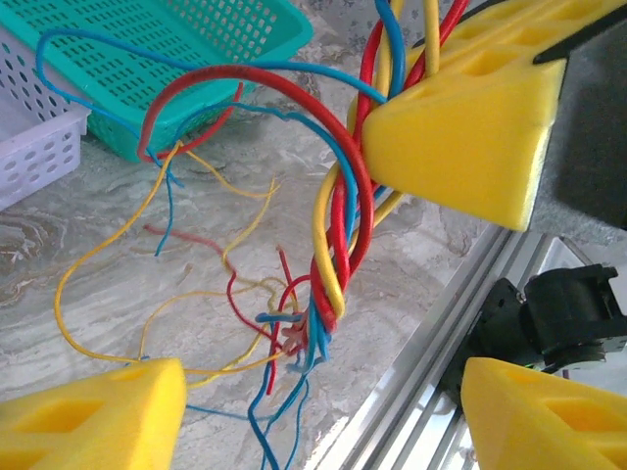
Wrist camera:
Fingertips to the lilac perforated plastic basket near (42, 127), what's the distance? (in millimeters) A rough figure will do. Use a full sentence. The gap from the gripper tips to the lilac perforated plastic basket is around 274 millimetres.
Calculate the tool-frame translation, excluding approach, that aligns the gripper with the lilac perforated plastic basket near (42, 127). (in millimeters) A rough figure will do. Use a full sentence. To center the lilac perforated plastic basket near (42, 127) on the tool axis, the gripper moves 191 millimetres to the left and 27 millimetres up.
